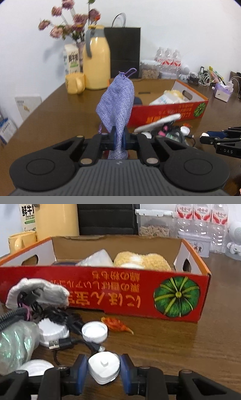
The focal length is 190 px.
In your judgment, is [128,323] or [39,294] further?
[128,323]

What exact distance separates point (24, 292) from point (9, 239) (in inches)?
17.24

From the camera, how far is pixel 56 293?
213mm

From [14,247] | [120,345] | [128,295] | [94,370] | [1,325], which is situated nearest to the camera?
[94,370]

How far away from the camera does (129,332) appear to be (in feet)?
0.770

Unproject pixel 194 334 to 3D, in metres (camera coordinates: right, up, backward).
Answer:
(0.096, -0.040, -0.233)

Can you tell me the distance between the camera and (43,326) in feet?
0.707

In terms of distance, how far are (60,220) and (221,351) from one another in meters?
0.531

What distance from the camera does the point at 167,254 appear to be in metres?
0.433

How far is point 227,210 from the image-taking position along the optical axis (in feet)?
1.744

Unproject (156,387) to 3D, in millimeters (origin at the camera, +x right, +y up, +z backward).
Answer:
(16, -36, -75)

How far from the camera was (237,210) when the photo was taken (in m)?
0.549

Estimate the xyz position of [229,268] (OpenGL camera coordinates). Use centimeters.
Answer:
(30.9, 9.7, -47.6)

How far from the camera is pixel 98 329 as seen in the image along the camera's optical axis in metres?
0.223

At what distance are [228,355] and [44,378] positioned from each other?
20.4cm

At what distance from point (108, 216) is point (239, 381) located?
23.51 inches

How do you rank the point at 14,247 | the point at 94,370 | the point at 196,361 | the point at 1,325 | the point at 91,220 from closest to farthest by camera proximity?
the point at 94,370 < the point at 1,325 < the point at 196,361 < the point at 14,247 < the point at 91,220

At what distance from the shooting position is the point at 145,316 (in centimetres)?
26.0

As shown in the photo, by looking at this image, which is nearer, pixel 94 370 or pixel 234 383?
pixel 94 370

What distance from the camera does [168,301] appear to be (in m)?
0.242

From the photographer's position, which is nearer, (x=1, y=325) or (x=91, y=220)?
(x=1, y=325)

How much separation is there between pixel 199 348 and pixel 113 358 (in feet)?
0.391

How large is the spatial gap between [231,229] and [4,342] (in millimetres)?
697
